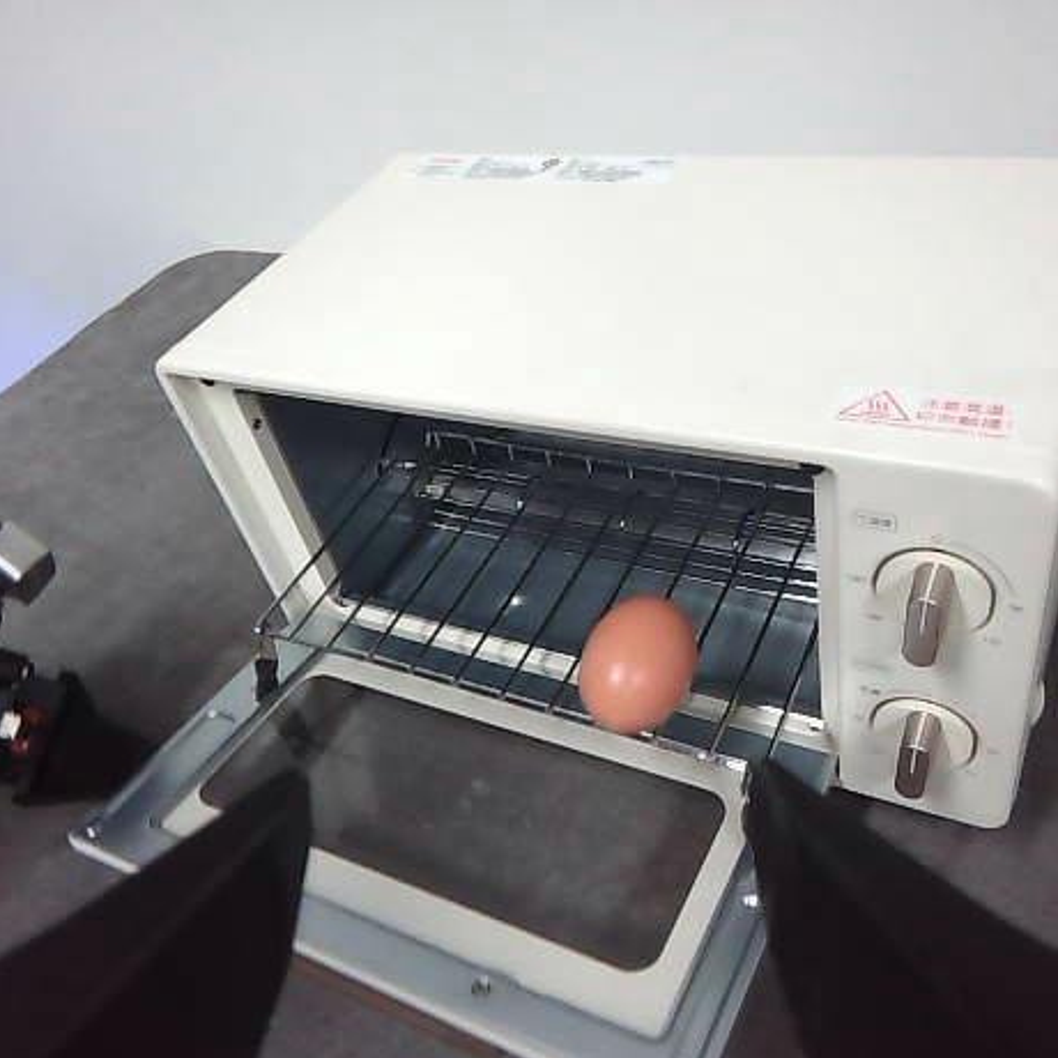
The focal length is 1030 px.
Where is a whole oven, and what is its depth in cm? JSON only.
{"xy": [739, 277], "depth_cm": 40.3}
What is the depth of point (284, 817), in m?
0.108
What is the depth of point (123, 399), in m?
0.855
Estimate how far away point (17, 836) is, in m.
0.534
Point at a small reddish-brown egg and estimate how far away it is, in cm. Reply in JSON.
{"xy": [640, 663], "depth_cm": 41.0}
